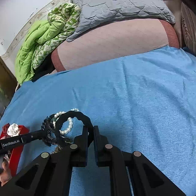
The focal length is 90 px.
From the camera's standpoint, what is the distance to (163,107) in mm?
164

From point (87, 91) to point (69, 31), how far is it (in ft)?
1.26

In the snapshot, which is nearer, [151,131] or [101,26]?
[151,131]

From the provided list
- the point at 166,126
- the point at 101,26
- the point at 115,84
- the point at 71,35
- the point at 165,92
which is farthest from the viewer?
the point at 71,35

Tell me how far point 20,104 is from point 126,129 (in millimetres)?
616

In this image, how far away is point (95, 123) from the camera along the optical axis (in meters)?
0.20

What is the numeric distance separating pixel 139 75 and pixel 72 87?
242 millimetres

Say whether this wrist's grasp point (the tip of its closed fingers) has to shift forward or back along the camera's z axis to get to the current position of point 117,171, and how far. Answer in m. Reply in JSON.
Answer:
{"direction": "back", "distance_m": 0.079}

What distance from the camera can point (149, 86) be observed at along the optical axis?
0.716ft

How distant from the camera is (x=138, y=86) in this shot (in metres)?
0.23

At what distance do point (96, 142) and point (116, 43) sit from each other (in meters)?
0.45

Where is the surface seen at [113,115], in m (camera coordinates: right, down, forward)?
(0.035, 0.038, 0.202)

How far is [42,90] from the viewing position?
1.448 feet

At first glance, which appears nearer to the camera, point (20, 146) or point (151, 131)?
point (151, 131)

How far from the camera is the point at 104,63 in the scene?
0.40 m

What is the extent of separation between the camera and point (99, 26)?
378 millimetres

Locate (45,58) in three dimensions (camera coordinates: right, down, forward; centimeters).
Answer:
(-35.7, -28.3, 53.1)

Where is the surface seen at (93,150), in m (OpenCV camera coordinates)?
(-0.007, 0.100, 0.159)

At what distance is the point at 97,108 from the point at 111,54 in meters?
0.33

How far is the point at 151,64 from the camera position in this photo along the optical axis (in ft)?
0.93

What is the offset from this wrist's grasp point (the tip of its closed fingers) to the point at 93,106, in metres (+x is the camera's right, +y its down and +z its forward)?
(-0.001, -0.024, 0.115)

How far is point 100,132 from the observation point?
18.3cm

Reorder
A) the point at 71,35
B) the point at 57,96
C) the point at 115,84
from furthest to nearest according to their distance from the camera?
the point at 71,35
the point at 57,96
the point at 115,84

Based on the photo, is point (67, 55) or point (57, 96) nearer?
point (57, 96)

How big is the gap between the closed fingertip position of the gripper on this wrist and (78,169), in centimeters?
9.5

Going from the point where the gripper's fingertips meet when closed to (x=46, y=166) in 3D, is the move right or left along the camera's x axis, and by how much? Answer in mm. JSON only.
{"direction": "left", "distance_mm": 25}

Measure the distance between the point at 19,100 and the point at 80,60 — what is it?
0.52m
